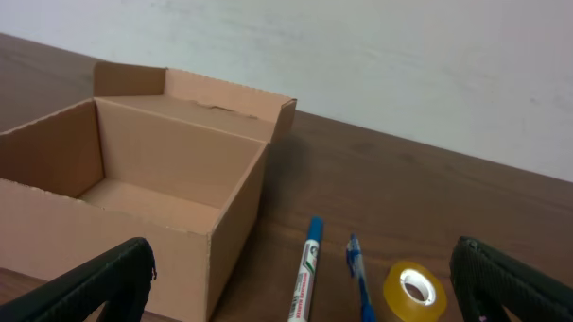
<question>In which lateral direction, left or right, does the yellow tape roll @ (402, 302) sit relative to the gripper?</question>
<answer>right</answer>
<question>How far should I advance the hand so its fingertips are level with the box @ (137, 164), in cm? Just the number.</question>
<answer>22.8</answer>
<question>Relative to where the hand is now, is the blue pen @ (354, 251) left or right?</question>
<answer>right</answer>
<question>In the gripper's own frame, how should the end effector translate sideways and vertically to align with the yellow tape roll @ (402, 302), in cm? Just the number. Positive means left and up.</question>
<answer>(-9.2, -16.8)</answer>
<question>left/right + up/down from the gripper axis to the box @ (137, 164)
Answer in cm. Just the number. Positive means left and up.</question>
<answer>(+18.1, -8.3)</answer>
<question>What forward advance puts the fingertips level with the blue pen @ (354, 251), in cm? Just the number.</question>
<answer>17.8</answer>
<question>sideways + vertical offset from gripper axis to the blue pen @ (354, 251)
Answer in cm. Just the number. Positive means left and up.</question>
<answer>(-5.6, -16.0)</answer>
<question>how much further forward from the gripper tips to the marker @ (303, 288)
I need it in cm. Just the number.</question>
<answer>12.1</answer>
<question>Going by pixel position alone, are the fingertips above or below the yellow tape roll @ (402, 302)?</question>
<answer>above</answer>
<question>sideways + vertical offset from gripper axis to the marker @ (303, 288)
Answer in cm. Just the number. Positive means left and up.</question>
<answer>(-0.3, -14.9)</answer>
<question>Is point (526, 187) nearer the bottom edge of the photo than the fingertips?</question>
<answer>no</answer>
